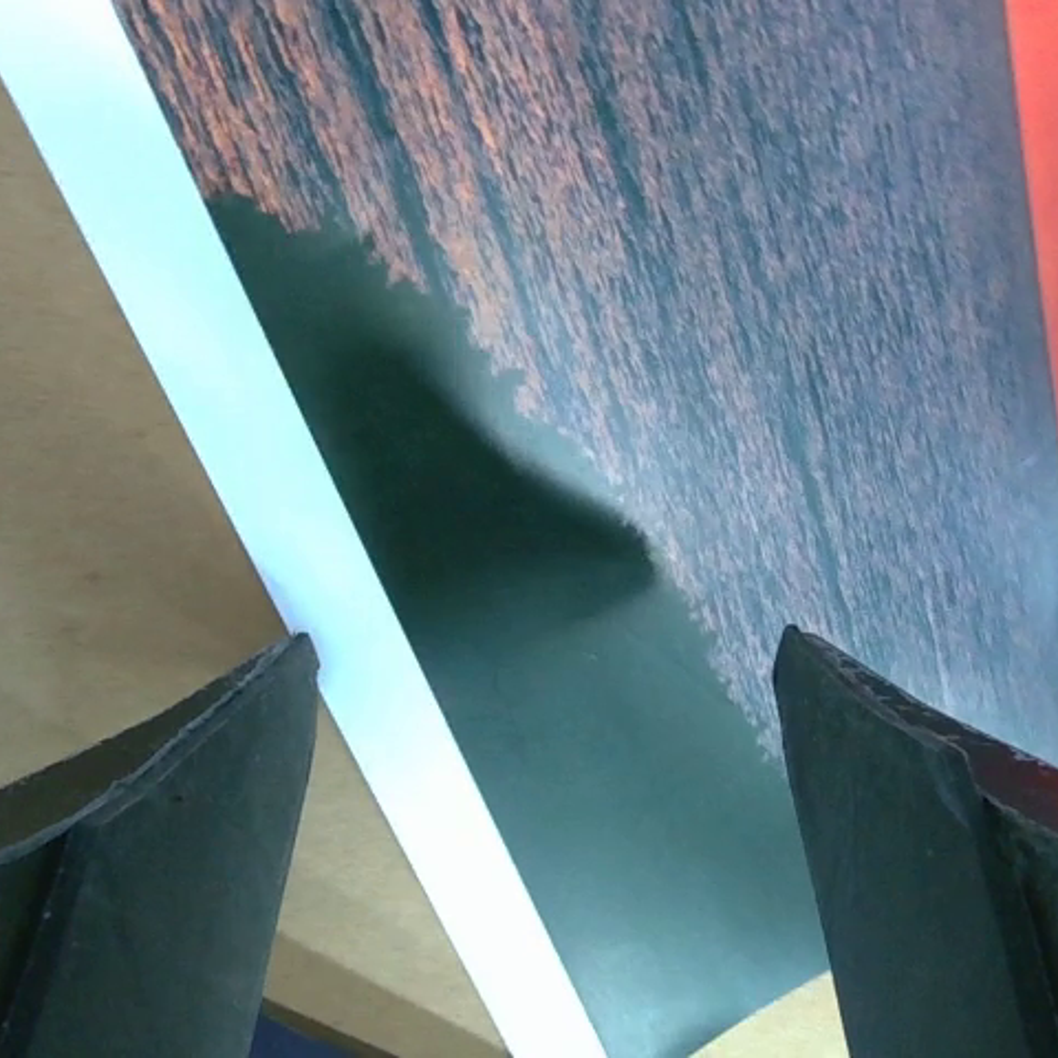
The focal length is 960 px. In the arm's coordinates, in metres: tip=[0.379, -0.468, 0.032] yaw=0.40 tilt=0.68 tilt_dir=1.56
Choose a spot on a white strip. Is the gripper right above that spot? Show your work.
White strip: pixel (60, 49)
Where the gripper would land: (520, 619)
Error right in the image ≈ -0.061 m
Error up in the image ≈ 0.084 m
Image right, in the arm's axes = (cos(yaw), sin(yaw)) = (cos(0.40), sin(0.40)) = (0.921, 0.389)
Image up, in the arm's axes = (-sin(yaw), cos(yaw)) = (-0.389, 0.921)
Move = error right × image right + error up × image up = -0.061 × (0.921, 0.389) + 0.084 × (-0.389, 0.921) = (-0.089, 0.054) m
Target = tip + move = (0.379, -0.468) + (-0.089, 0.054) = (0.290, -0.414) m
Length of the move = √((-0.089)² + 0.054²) = 0.104 m
Lined up (within 0.02 m)? 0.104 ≥ 0.02, so no
